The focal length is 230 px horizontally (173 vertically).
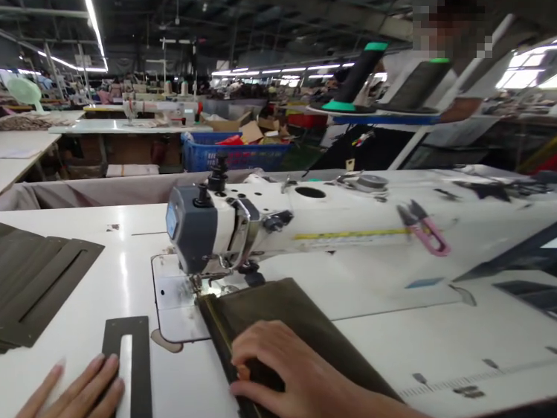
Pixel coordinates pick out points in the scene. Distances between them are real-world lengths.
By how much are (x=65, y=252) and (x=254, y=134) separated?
147.1 cm

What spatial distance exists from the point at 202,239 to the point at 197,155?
1314 mm

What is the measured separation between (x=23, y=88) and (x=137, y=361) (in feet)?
9.85

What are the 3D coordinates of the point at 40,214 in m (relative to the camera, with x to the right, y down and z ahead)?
(-0.538, 0.016, 0.388)

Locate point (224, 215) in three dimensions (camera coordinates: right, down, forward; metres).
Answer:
(-0.045, 0.007, 0.205)

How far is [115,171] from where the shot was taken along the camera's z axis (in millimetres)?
1277

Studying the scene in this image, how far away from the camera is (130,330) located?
244 mm

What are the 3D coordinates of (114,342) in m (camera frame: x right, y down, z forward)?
(-0.184, 0.215, 0.226)

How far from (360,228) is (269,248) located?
0.10 m

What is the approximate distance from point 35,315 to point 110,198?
68.8 cm

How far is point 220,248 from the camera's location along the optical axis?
227mm

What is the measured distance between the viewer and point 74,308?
23.8 centimetres

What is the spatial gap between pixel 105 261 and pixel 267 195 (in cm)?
31.5

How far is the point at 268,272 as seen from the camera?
428 millimetres

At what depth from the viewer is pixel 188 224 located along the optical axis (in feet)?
0.63

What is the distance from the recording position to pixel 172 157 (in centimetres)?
203.5

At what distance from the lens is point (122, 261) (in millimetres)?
334

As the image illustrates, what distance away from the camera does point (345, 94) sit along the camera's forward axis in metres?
0.52
